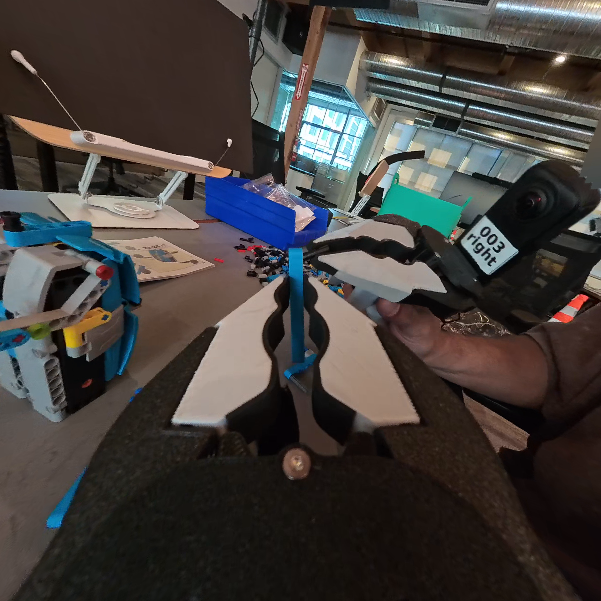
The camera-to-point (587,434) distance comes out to 228 mm.
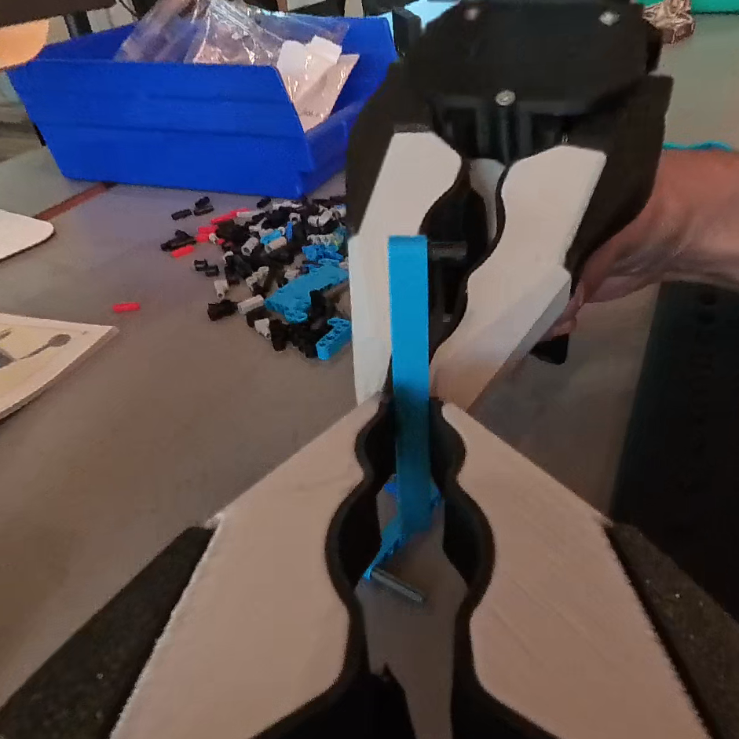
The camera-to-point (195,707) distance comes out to 66 mm.
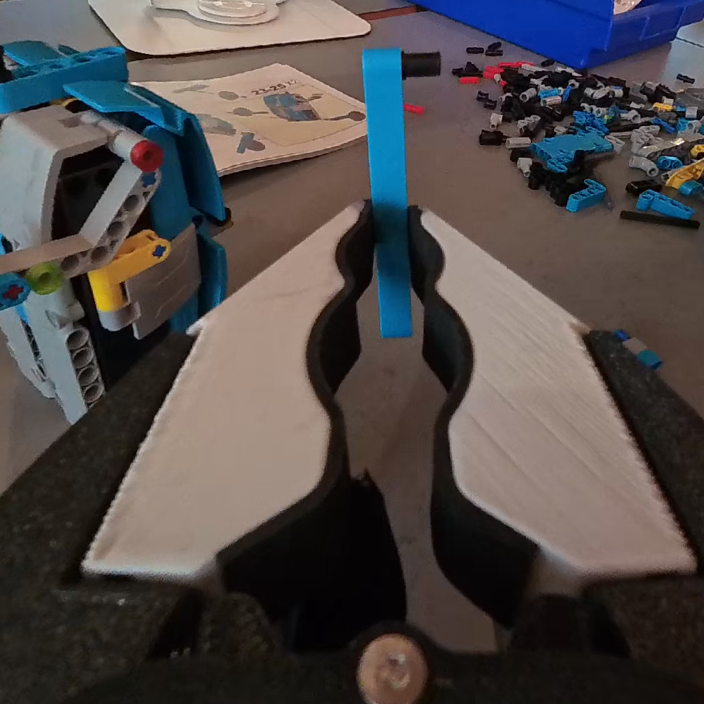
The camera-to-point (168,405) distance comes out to 86 mm.
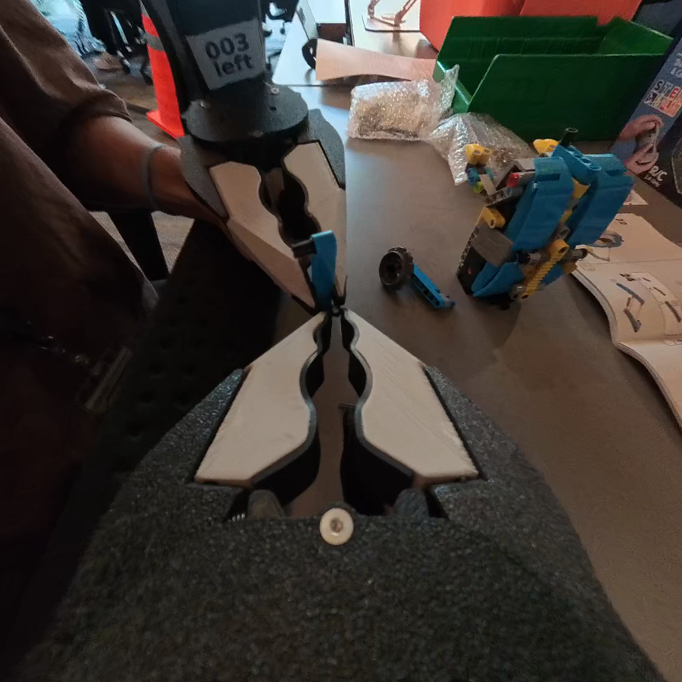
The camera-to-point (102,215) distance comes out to 1316 mm.
